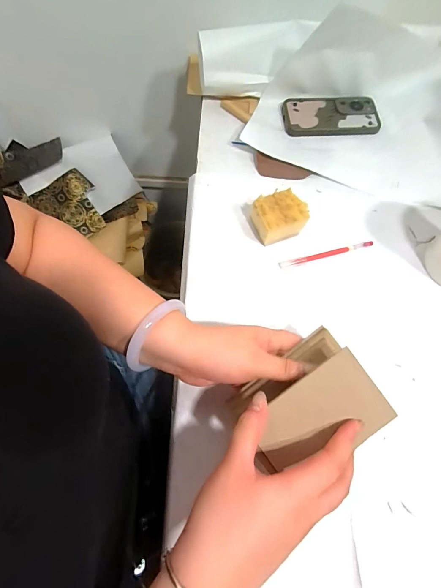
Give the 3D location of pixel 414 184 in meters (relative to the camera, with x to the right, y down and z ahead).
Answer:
(0.311, -0.176, 0.489)

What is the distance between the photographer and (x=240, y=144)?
51.1 cm

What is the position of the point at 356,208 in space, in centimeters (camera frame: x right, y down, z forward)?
(21.2, -13.3, 47.5)

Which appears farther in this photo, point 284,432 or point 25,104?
point 25,104

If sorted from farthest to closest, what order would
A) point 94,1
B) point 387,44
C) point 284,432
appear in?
1. point 387,44
2. point 94,1
3. point 284,432

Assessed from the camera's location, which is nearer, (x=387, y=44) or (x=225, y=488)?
(x=225, y=488)

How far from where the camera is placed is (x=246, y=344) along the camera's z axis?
0.969 ft

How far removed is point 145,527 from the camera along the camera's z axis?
0.350 metres

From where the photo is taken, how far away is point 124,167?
0.756 meters

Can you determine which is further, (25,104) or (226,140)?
(25,104)

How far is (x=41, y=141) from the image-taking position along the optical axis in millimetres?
725

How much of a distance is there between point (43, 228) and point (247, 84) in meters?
0.413

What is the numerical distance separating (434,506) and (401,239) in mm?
340

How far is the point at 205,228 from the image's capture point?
0.461m

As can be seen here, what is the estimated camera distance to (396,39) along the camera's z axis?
490mm

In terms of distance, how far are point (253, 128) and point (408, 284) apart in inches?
13.48

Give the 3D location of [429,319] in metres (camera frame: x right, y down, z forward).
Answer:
(0.287, 0.035, 0.418)

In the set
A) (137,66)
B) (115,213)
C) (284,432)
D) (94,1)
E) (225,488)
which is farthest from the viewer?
(115,213)

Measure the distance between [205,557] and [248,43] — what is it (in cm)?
65.7

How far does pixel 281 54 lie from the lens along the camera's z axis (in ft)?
1.685

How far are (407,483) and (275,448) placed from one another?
18.5cm

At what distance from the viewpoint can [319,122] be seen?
52.8cm

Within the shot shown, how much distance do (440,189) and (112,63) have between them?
59.5cm
